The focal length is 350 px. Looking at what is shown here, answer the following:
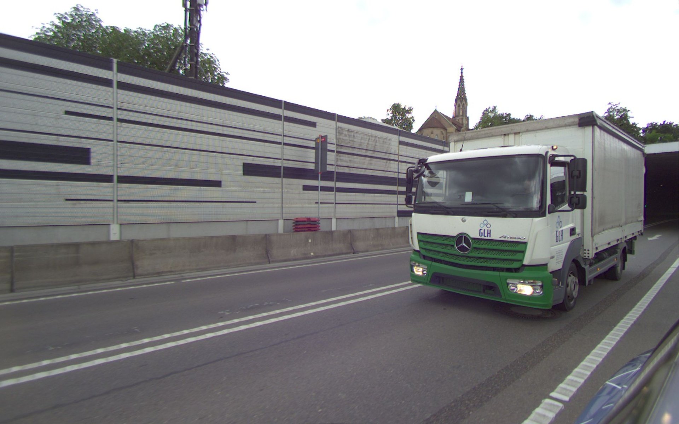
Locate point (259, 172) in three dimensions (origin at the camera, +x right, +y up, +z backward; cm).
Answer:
(-252, 112, -1161)

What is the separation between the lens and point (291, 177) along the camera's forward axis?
1244 cm

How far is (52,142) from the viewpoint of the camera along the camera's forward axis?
809 cm

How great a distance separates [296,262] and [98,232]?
5.10m

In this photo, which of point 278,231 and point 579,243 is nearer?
point 579,243

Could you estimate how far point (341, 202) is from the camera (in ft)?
46.4

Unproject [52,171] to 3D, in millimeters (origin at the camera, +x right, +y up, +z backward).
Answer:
(-6532, 814, -8117)

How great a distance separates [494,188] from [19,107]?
400 inches

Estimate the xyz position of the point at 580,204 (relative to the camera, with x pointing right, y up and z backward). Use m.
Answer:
(3.88, 0.06, -5.55)

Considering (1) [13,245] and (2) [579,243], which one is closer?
(2) [579,243]

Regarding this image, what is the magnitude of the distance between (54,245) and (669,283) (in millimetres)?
12584

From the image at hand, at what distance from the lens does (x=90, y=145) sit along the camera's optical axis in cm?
856

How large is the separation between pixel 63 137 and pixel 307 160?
7.09 m

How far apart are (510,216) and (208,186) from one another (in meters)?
8.42

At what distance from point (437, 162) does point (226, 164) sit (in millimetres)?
6998

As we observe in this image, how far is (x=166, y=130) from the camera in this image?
9.67 metres

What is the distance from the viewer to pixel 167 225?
982 centimetres

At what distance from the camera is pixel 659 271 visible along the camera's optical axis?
8.55m

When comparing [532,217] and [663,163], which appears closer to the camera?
[532,217]

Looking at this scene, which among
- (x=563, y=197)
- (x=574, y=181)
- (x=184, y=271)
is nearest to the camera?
(x=574, y=181)

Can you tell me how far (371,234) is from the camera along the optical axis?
44.0 feet

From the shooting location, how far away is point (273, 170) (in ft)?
39.2

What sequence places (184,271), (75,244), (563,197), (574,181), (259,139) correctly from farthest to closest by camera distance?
(259,139), (184,271), (75,244), (563,197), (574,181)
